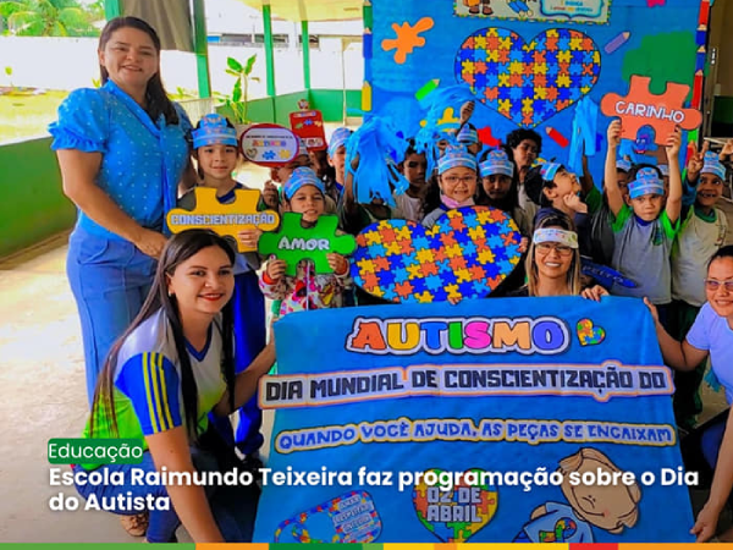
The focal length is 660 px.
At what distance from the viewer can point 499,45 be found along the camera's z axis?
4.05 metres

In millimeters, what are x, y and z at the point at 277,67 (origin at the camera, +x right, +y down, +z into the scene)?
(-2818, -6589, 20907)

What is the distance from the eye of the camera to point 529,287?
2151 millimetres

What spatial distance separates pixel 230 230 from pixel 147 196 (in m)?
0.31

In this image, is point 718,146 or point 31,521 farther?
point 718,146

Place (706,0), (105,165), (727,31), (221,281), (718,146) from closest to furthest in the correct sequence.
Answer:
1. (221,281)
2. (105,165)
3. (706,0)
4. (718,146)
5. (727,31)

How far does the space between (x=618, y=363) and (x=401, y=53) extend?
2734 mm

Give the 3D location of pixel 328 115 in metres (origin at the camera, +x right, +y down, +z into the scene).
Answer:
(-1.03, -4.27, 17.60)

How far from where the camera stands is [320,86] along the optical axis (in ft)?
68.1

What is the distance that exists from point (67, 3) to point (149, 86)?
1706 cm

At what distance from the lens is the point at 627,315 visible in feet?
6.66

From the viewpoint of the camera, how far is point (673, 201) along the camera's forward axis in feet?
7.87

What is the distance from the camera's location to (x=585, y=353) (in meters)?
2.00

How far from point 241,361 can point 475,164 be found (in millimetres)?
1112

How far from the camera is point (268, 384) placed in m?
1.92

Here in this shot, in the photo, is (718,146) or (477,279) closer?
(477,279)

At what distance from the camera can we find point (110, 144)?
201 centimetres

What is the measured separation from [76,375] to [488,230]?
7.55ft

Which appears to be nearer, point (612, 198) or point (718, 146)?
point (612, 198)

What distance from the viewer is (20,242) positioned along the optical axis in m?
5.81

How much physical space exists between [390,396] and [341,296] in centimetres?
47

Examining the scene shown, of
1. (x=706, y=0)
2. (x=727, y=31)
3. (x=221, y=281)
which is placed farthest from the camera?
(x=727, y=31)

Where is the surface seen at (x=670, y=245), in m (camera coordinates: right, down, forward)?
(1.14, -0.11, 2.46)
